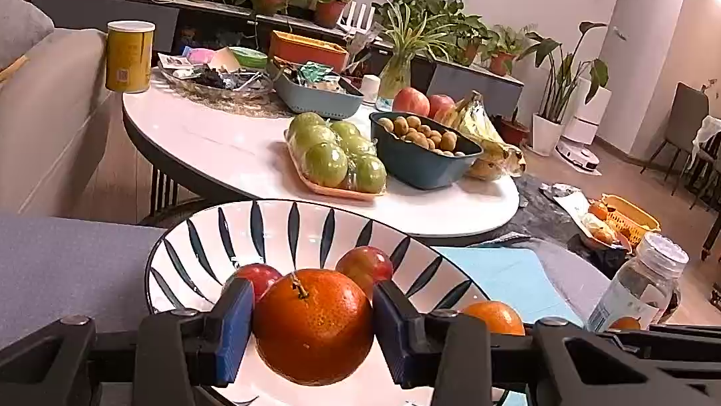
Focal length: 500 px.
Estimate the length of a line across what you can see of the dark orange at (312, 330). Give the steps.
Real span ≈ 3.4 cm
Opposite edges: (309, 268), (316, 386)
Apparent span = √((316 − 309)² + (386 − 268)²) = 118 px
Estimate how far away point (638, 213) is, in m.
1.105
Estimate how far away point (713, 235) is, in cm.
213.0
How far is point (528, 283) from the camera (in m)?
0.367
